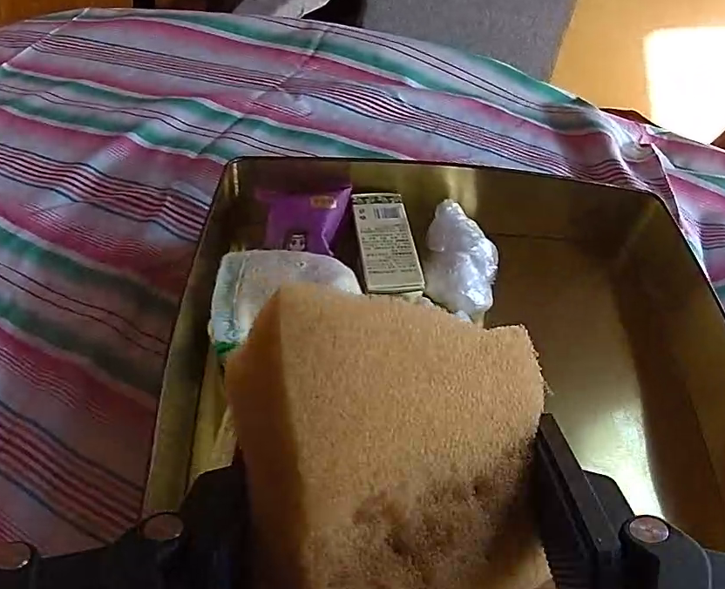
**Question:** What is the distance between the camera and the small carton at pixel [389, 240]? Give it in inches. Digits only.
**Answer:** 11.4

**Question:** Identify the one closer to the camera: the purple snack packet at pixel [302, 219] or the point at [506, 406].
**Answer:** point at [506, 406]

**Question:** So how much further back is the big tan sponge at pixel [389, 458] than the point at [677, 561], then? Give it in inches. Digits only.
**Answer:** 0.9

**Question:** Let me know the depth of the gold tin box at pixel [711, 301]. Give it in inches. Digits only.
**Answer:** 10.0

